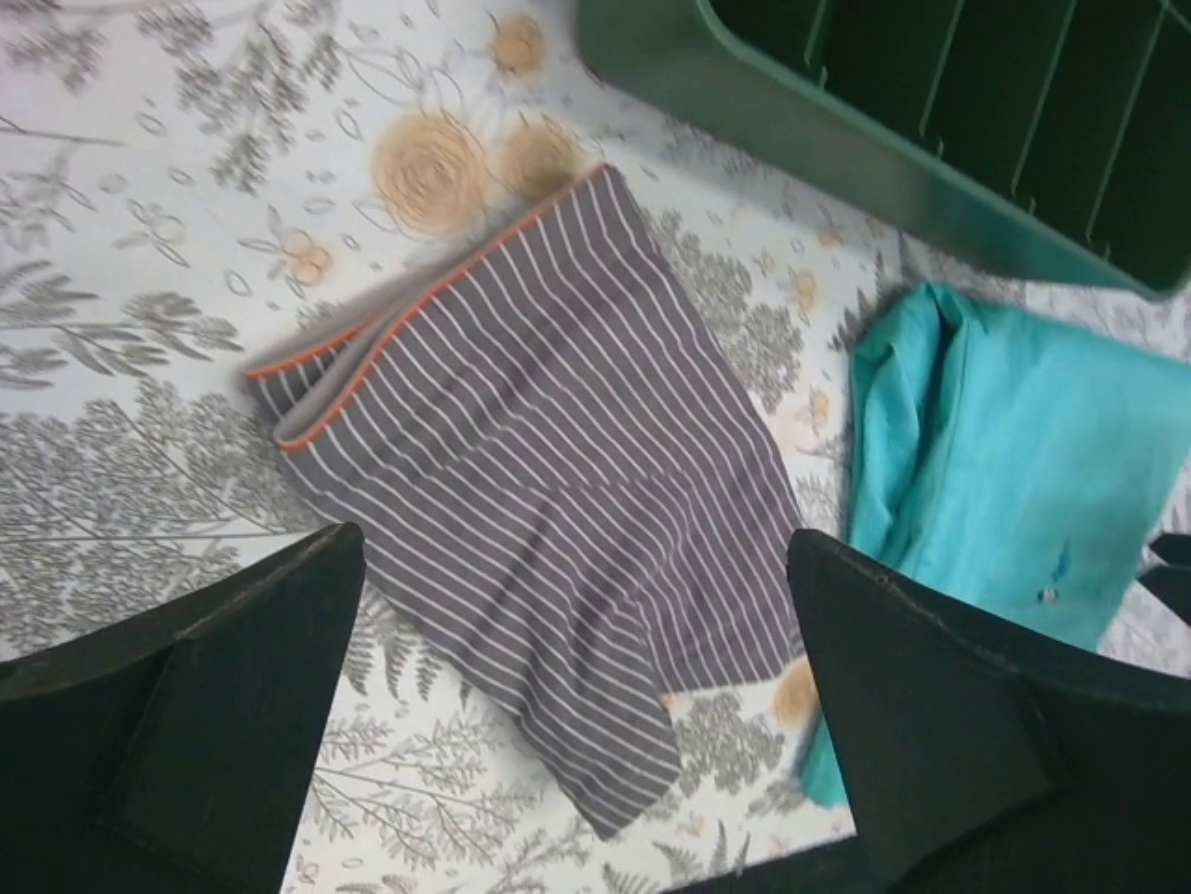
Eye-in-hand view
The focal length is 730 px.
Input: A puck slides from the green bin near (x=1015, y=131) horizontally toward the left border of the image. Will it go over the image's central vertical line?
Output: yes
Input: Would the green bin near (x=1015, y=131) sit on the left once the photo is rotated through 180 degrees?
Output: yes
